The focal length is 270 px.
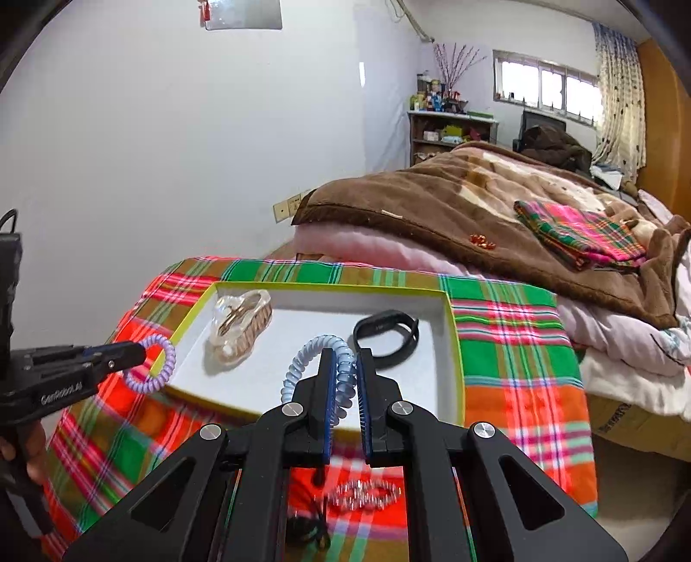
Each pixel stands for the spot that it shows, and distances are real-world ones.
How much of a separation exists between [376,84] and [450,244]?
1648 millimetres

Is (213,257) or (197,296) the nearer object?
(197,296)

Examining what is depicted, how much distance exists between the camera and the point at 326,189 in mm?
544

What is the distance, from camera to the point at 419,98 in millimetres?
1778

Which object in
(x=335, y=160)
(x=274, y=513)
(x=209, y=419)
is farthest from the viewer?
(x=335, y=160)

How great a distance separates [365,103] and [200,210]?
4.060ft

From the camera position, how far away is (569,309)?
0.33m

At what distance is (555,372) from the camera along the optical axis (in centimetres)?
19.7

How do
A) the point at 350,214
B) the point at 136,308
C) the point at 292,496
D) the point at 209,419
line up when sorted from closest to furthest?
1. the point at 292,496
2. the point at 209,419
3. the point at 136,308
4. the point at 350,214

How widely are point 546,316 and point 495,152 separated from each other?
58.67 inches

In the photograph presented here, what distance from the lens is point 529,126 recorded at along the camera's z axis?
1.53 m

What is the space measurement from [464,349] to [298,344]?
16.7cm

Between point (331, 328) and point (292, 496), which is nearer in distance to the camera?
point (292, 496)

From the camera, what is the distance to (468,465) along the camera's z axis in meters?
0.06

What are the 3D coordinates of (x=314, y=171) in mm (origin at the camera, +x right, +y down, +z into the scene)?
(-154, -624, 1300)

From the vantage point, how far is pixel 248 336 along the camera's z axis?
24.6cm

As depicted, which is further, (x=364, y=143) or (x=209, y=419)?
(x=364, y=143)

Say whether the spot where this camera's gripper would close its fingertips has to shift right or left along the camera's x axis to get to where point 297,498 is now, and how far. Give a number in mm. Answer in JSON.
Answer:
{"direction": "left", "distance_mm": 34}

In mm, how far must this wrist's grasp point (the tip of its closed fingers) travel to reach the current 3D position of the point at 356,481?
105

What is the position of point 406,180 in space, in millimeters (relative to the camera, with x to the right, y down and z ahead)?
(147, -257, 574)

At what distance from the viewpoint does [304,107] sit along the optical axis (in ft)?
3.50

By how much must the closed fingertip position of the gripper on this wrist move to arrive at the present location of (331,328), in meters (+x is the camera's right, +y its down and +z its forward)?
(-0.015, 0.003, 0.148)

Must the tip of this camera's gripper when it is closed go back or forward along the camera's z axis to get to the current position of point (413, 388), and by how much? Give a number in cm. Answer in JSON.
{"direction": "forward", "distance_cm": 8.4}

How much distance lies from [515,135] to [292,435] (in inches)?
104.73

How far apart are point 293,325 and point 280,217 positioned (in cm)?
105.2

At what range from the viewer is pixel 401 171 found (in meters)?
0.63

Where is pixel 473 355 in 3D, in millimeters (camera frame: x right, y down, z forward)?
(127, 63, 232)
